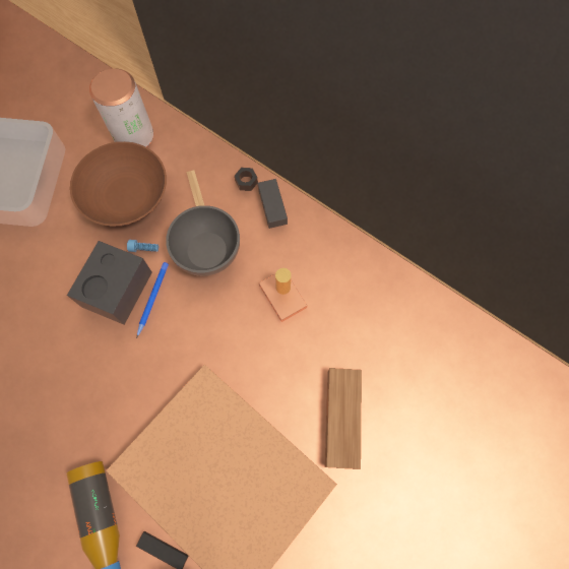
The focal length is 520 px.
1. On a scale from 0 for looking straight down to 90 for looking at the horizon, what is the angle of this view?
20°.
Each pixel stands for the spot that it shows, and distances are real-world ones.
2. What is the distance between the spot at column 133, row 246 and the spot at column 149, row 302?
9cm.
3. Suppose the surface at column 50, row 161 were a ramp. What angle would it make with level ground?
89°.
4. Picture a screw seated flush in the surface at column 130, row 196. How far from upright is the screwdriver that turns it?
0°.
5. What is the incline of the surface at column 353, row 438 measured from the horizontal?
0°.
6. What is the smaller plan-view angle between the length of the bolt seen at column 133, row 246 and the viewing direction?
86°.
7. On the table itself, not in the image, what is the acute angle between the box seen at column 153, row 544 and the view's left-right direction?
26°.
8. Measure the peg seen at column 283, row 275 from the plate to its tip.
5cm.
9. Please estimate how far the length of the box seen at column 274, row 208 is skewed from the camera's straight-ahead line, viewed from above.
15°.
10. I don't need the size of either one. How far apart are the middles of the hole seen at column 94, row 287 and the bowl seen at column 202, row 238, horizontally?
16cm.
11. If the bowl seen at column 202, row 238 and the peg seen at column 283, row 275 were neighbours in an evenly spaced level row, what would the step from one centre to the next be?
13cm.
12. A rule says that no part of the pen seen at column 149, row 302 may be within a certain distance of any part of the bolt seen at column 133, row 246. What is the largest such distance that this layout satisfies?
2cm.
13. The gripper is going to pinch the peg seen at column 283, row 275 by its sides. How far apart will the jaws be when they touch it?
2cm.
